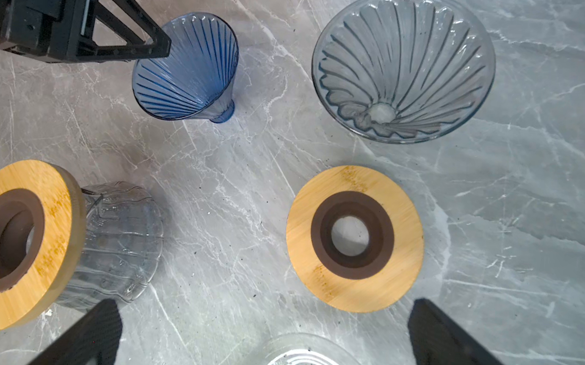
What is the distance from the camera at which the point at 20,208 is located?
0.600 feet

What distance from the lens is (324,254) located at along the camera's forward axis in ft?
0.727

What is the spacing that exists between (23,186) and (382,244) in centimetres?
25.1

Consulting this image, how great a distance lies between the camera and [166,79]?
0.809 feet

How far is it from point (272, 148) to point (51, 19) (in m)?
0.185

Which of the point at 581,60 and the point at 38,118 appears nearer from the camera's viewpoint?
the point at 581,60

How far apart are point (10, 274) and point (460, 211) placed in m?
0.313

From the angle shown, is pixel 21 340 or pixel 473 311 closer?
pixel 473 311

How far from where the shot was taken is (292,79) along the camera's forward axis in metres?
0.289

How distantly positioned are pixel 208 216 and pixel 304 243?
0.330 feet

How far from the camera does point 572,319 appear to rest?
0.218 metres

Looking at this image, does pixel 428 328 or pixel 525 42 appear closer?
pixel 428 328

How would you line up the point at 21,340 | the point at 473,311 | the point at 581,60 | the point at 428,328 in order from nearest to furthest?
the point at 428,328
the point at 473,311
the point at 581,60
the point at 21,340

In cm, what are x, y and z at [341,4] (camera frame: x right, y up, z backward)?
(5.3, 18.4, -30.0)

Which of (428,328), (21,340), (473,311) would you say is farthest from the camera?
(21,340)

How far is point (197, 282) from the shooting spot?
25.9 centimetres

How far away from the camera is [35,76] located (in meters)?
0.348

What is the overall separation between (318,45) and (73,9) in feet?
0.516

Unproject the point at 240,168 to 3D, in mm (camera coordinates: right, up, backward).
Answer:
(-52, 14, -276)

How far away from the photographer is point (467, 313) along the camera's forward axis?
0.226m

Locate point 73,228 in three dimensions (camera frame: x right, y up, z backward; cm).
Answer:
(-13.5, -2.6, -16.8)

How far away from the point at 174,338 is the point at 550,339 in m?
0.277

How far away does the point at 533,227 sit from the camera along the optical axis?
232 mm
